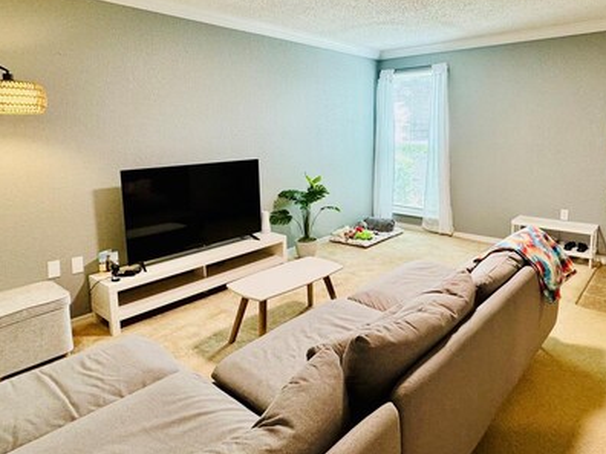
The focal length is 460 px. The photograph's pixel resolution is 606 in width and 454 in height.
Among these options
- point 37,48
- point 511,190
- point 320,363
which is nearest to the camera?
point 320,363

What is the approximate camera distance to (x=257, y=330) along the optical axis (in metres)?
3.27

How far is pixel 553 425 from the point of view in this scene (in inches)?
83.5

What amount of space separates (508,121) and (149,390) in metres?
4.75

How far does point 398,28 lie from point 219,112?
78.4 inches

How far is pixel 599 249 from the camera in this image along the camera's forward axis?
459cm

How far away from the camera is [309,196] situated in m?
4.85

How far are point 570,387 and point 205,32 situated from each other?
378 centimetres

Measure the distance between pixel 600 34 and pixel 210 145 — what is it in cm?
385

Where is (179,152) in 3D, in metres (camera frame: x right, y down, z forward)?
(-1.03, -0.63, 3.99)

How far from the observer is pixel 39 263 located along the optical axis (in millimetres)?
3261

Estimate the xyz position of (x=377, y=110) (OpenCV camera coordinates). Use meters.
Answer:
(1.00, -1.54, 6.14)

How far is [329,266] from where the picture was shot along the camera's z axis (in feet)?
11.7

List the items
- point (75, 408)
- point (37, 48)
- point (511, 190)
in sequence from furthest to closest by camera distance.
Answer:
point (511, 190) > point (37, 48) > point (75, 408)

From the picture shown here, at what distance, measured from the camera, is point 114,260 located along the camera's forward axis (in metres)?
3.51

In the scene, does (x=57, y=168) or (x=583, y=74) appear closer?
(x=57, y=168)

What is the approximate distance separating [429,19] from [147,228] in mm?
3087

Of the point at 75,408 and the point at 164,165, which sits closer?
the point at 75,408

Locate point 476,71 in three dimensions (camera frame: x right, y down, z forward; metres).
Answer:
(2.01, -1.79, 5.26)

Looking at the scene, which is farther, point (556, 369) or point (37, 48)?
point (37, 48)

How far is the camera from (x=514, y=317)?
78.3 inches

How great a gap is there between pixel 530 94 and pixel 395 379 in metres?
4.51

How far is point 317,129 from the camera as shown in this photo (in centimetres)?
530
